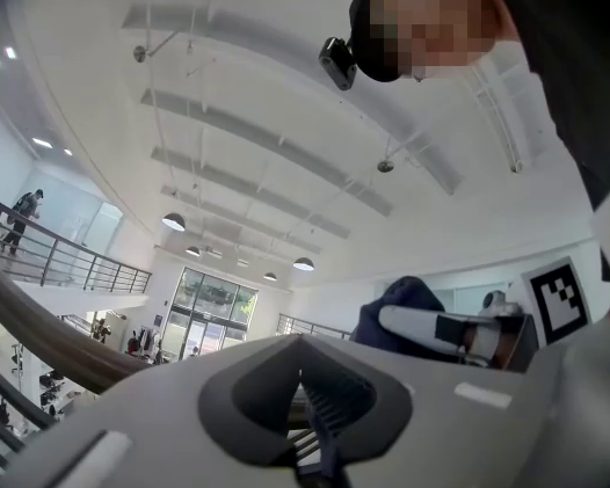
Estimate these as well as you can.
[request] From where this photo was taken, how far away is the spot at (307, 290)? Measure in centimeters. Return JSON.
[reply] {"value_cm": 590.7}
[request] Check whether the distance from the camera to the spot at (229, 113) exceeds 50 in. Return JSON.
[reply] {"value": true}
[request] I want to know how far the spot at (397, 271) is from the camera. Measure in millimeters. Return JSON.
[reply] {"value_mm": 2978}
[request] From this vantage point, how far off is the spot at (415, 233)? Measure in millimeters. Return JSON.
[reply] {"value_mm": 2864}
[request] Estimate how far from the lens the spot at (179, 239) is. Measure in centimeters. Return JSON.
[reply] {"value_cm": 581.1}
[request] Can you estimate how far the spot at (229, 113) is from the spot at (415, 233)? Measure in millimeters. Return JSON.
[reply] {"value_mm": 3682}
